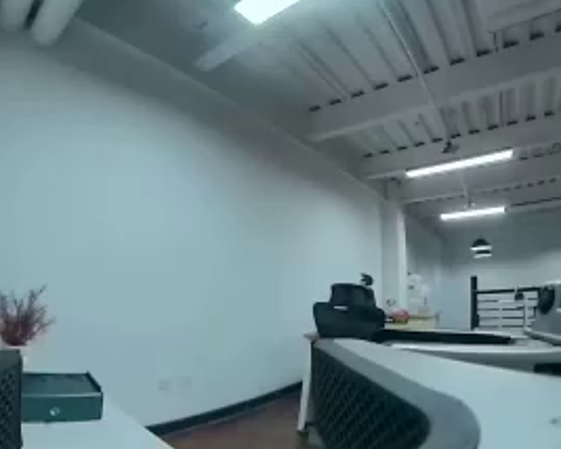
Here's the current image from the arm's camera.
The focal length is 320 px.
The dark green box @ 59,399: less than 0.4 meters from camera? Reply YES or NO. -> NO.
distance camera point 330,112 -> The camera is 3.13 meters from point 330,112.
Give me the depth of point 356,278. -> About 4.13 meters.
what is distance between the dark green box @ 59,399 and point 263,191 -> Just about 2.31 meters.
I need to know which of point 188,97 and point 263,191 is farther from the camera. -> I'd go with point 263,191.
